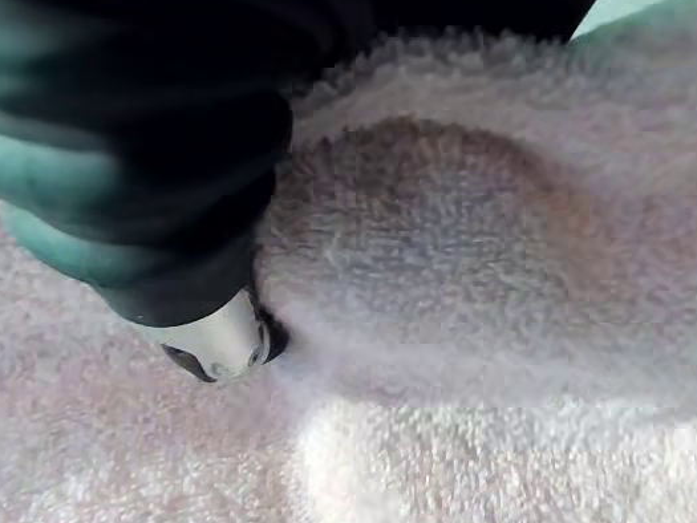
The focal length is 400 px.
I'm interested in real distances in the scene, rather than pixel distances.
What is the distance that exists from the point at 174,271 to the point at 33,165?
3.1 centimetres

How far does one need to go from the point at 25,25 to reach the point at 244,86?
0.098 ft

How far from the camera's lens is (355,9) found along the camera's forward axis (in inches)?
2.46

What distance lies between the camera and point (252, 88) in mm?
65

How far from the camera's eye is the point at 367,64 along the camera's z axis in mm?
76

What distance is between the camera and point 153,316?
80 mm

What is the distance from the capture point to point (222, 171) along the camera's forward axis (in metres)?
0.062

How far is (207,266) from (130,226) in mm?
15

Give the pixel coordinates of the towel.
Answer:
(462, 244)

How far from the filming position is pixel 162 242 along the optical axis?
2.38 inches

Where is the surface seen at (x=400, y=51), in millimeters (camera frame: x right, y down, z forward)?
(9, -39, 75)

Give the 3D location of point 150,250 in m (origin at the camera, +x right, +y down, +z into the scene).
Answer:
(-0.030, -0.002, 0.061)

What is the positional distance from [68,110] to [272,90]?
3.3 cm

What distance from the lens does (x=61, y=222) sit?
0.242ft

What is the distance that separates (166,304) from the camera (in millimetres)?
76
